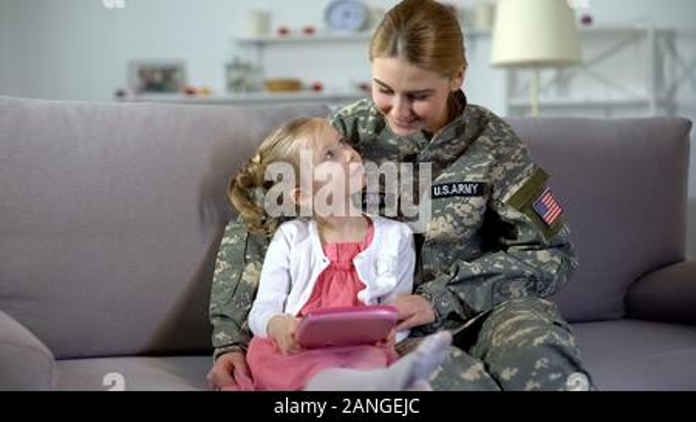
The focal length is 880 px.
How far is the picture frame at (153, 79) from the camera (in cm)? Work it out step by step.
Endpoints: (128, 76), (186, 76)
Physical size ≈ 30.8 cm
Size in pixels = 186 − 128 = 58 px
Distance = focal length × physical size ÷ size in pixels = 880 × 30.8 ÷ 58 = 467.3 cm
